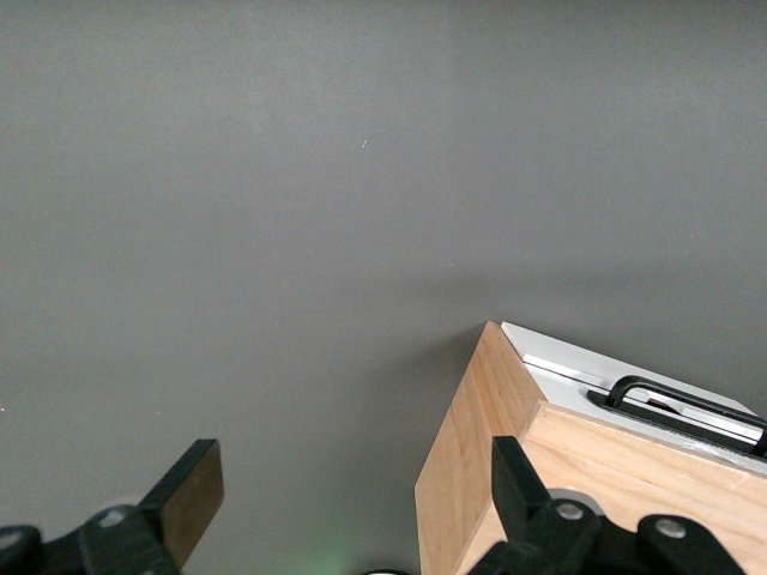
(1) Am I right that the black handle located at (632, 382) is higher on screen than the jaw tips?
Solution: Yes.
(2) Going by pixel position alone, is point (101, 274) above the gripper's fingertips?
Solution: Yes.
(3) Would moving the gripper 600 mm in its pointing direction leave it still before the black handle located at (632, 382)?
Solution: no
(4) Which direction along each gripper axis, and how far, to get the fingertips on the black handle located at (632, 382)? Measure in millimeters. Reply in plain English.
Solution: Measured from the fingertips in the gripper frame, the black handle located at (632, 382) lies 230 mm right, 41 mm down and 248 mm forward.
